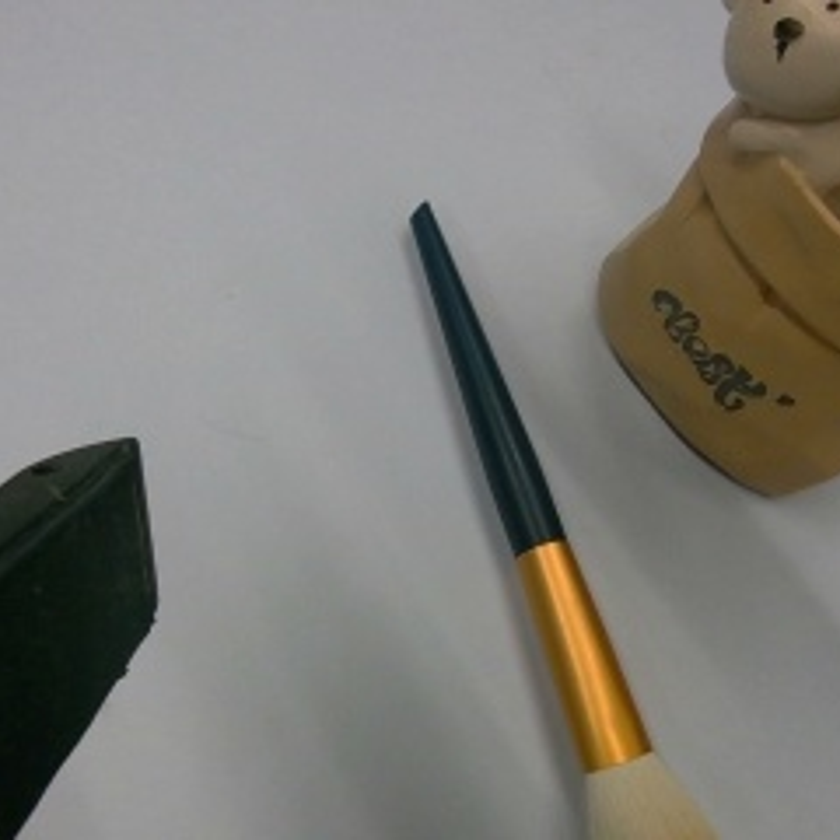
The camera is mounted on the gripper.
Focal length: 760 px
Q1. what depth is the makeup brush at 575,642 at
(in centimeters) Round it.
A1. About 16 cm.

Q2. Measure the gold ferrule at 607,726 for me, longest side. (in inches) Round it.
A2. close to 2 in

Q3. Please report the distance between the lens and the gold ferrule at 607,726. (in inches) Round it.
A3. About 6 in.

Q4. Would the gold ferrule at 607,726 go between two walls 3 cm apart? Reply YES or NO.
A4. YES

